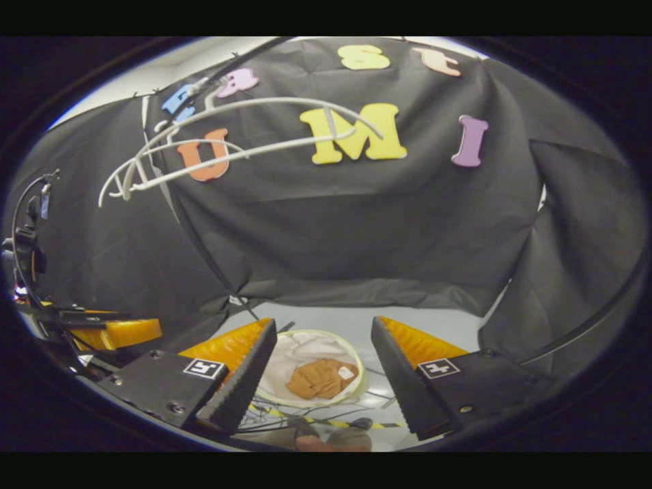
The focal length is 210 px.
Measured from the camera, the hamper @ column 288, row 352 is 68.1 cm away.
Seen from the camera, the clothes @ column 320, row 379 lie at a depth of 60.7 cm.
Relative to the camera, the spot at pixel column 193, row 284 sits at a depth of 113.2 cm.
In the comparison between the spot at pixel column 189, row 283 and the spot at pixel column 263, row 208, the closer to the camera is the spot at pixel column 263, row 208.
In this image, the depth of the spot at pixel column 190, row 341 is roughly 107.9 cm.
The picture puts the spot at pixel column 261, row 260 at a depth of 119.3 cm.
